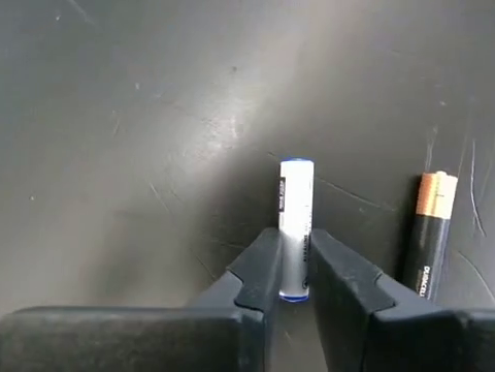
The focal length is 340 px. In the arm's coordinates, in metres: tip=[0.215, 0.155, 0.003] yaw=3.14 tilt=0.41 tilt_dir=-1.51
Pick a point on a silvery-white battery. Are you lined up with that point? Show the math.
Silvery-white battery: pixel (295, 223)
Spot straight below the gripper: (293, 247)
Gap right in the picture ≈ 0.000 m
Gap up in the picture ≈ 0.008 m
Picture right, in the arm's axes = (cos(yaw), sin(yaw)) = (cos(3.14), sin(3.14)) = (-1.000, 0.002)
Picture up, in the arm's axes = (-sin(yaw), cos(yaw)) = (-0.002, -1.000)
Move = gap right · picture right + gap up · picture up = 0.000 · (-1.000, 0.002) + 0.008 · (-0.002, -1.000) = (0.000, -0.008) m
Goal = tip + move = (0.215, 0.155) + (0.000, -0.008) = (0.215, 0.147) m
Length of the move = √(0.000² + (-0.008)²) = 0.008 m
Lined up (within 0.02 m)? 0.008 < 0.02, so yes
